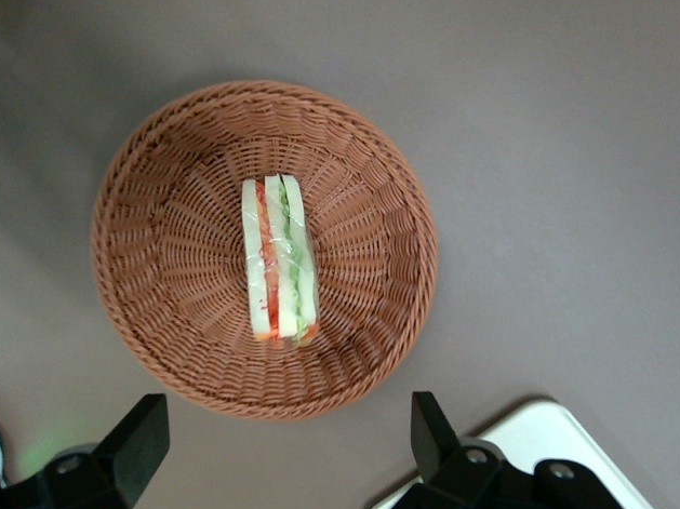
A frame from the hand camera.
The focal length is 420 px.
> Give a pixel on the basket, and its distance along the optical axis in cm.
(156,212), 38.2 cm
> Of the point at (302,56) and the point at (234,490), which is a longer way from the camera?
point at (234,490)
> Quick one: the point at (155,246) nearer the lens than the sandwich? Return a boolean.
False
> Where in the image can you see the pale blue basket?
Pale blue basket not found.
